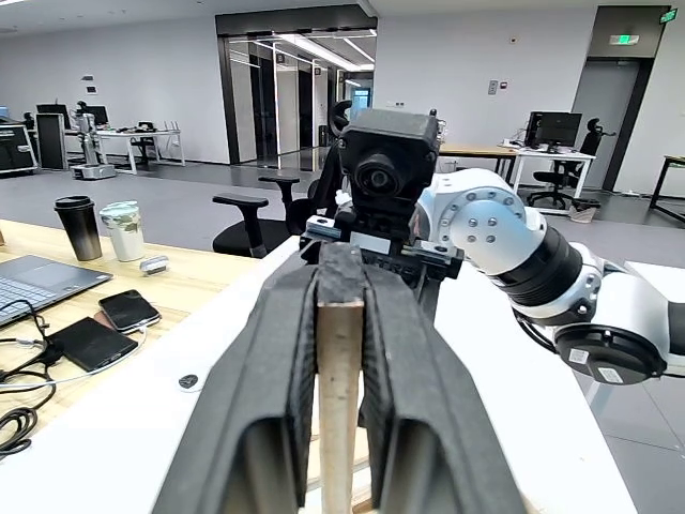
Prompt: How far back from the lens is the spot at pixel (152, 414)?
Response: 45 centimetres.

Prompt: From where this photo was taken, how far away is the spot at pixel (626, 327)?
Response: It's about 25 centimetres away.

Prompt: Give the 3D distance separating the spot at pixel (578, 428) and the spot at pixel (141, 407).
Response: Looks like 61 centimetres.

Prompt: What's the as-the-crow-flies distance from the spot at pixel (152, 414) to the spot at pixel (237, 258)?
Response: About 58 centimetres.

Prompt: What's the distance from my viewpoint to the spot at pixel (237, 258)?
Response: 98 centimetres or so.

